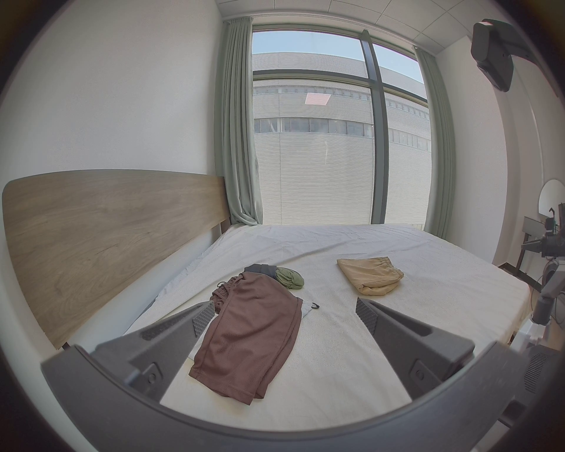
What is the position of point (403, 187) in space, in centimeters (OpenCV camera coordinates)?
(141.3, -45.5, 145.1)

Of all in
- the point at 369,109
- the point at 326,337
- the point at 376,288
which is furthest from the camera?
the point at 369,109

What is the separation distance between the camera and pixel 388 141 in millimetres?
1296

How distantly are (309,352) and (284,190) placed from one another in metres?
1.411

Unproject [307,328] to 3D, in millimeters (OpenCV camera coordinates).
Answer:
(74, 298, 388)

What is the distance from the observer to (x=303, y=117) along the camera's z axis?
137.0 centimetres

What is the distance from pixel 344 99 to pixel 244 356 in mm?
2141

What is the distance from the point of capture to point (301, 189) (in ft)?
5.100

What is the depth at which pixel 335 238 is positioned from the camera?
3.625ft

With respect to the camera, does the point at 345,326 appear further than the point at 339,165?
No

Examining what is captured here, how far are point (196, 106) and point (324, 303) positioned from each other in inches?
57.49

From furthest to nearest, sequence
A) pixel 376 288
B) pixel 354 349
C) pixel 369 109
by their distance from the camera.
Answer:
pixel 369 109 → pixel 376 288 → pixel 354 349

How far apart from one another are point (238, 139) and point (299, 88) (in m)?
0.900

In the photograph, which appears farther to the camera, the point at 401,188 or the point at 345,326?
the point at 401,188

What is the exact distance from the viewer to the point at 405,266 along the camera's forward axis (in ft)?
2.117

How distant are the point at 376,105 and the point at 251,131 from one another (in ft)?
4.732

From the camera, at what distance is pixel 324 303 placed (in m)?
0.488

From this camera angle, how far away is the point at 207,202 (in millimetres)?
1018

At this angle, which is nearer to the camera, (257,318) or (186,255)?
(257,318)

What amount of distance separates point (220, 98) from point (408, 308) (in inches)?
76.79

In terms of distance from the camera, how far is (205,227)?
979mm

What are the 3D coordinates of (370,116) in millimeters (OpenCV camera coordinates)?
(1012, -1252, 1361)

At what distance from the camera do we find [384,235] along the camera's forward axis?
1.129 metres
